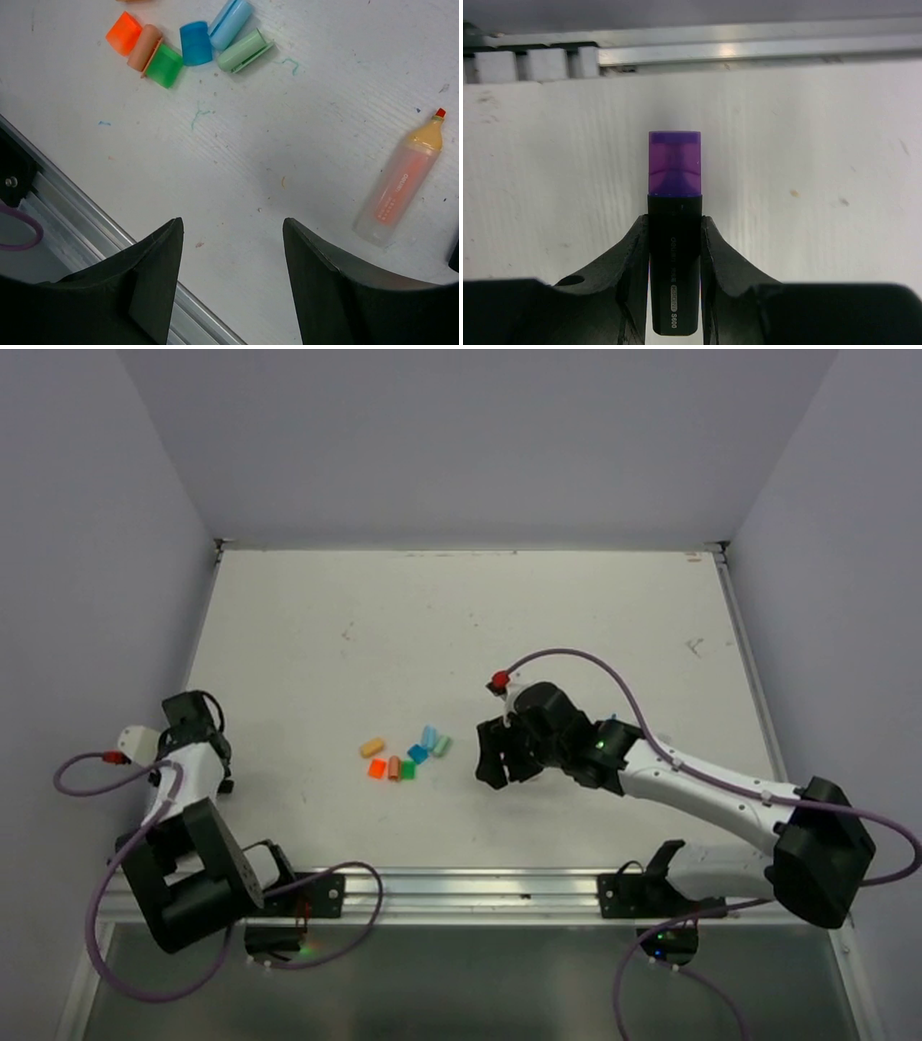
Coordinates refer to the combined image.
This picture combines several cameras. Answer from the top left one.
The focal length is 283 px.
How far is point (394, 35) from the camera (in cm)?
19.5
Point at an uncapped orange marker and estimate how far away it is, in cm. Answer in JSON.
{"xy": [399, 187], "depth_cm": 19.4}
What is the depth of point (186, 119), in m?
0.259
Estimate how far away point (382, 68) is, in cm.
20.0
